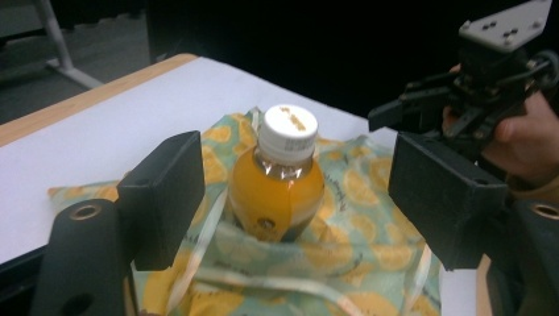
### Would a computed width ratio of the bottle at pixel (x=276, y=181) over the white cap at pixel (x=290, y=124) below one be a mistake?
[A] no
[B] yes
B

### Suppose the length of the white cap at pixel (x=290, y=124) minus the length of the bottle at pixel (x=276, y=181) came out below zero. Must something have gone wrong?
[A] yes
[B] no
B

